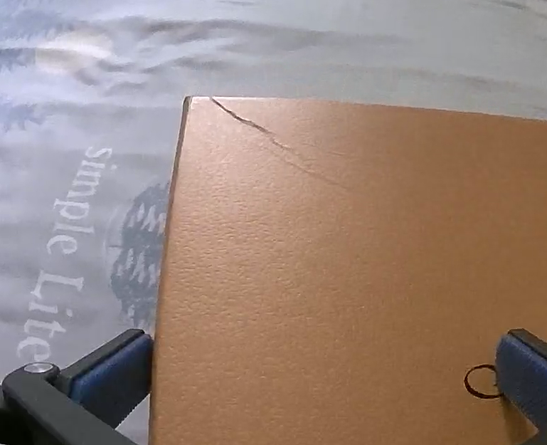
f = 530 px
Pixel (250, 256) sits 152 millimetres from the camera.
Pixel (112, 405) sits 114 millimetres from the camera.
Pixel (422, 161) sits 184 millimetres from the camera.
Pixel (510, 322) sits 144 millimetres from the camera.
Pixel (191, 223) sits 160 millimetres from the camera.
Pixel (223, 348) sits 133 millimetres from the camera.
